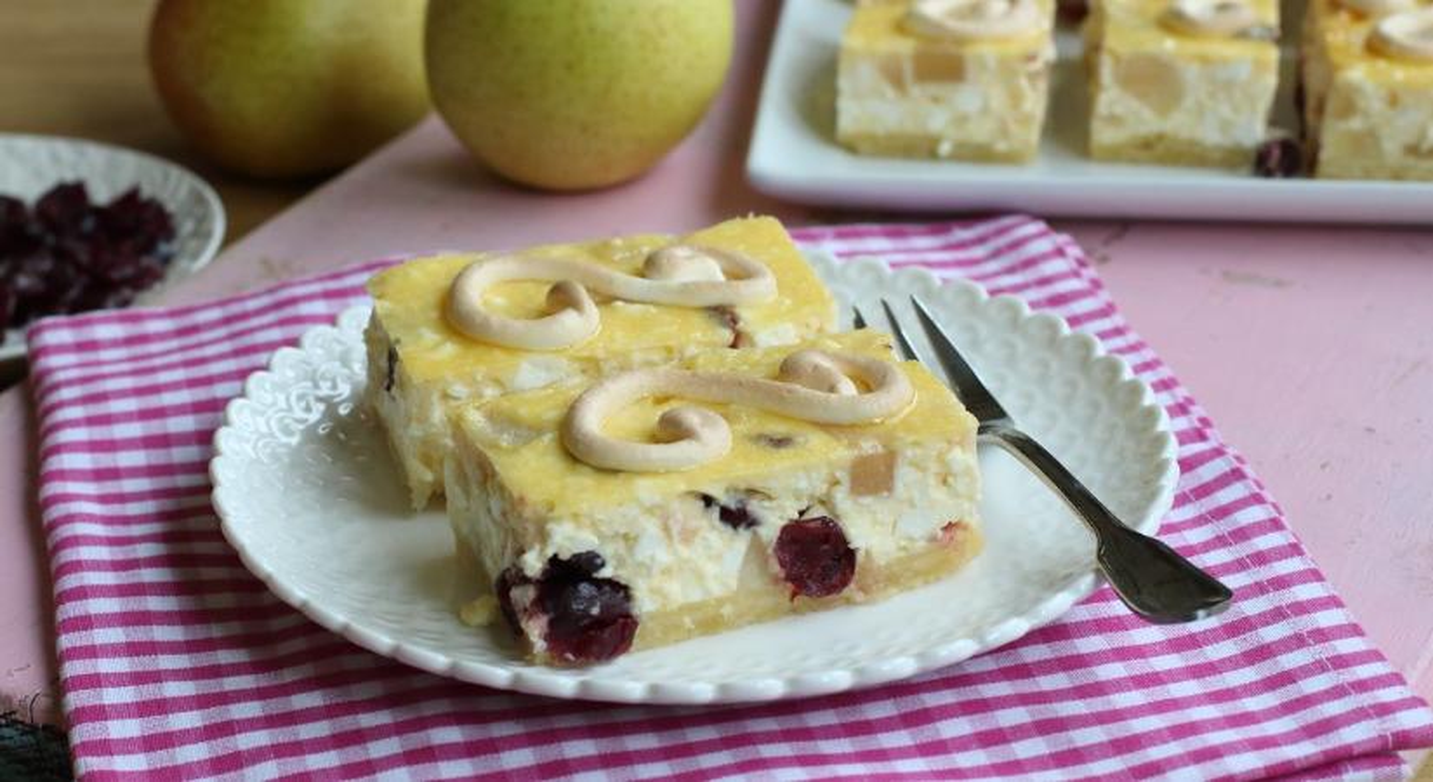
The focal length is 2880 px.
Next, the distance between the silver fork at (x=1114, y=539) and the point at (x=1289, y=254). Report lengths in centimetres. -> 22 cm
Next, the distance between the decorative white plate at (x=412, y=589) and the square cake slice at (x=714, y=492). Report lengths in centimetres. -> 7 cm
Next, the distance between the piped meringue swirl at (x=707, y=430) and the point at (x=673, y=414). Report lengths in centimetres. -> 1 cm
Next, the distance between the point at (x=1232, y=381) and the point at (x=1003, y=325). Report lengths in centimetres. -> 6 cm
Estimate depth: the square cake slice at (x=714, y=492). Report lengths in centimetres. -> 57 cm
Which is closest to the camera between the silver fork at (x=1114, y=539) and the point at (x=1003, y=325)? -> The silver fork at (x=1114, y=539)
